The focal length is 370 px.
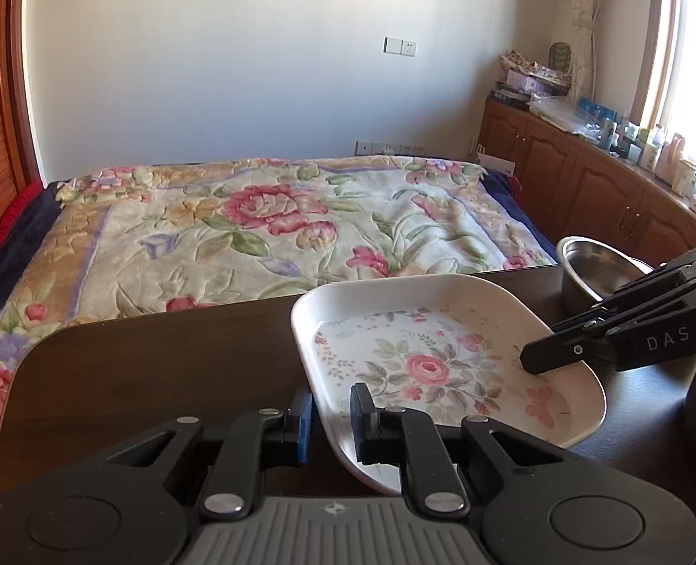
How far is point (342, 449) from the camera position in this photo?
0.134 m

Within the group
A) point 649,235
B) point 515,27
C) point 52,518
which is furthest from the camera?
point 515,27

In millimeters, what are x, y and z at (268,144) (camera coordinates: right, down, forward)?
(-405, -719, 1809)

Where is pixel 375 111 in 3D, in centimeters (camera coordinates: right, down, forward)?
(14.9, -91.9, 185.0)

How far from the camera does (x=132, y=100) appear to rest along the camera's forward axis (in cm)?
144.2

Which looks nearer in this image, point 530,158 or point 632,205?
point 632,205

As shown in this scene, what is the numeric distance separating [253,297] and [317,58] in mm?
1479

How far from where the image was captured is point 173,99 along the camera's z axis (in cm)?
151.5

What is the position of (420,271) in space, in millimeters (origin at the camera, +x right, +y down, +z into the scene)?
(155, -24, 786)

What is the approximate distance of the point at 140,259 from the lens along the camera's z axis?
0.684m

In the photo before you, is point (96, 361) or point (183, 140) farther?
point (183, 140)

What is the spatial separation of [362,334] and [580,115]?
1.912m

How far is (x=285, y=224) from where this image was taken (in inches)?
33.97

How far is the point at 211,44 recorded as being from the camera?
1414 millimetres

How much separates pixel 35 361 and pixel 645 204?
65.30 inches

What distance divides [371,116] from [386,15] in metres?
0.583

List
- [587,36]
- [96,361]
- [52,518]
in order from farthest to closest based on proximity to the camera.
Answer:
[587,36] → [96,361] → [52,518]

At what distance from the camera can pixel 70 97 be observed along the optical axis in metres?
1.299

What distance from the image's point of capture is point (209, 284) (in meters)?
0.671

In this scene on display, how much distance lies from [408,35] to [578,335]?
1.974m

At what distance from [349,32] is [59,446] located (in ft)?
6.409

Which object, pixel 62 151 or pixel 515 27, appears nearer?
pixel 62 151

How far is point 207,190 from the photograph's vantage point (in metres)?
0.974
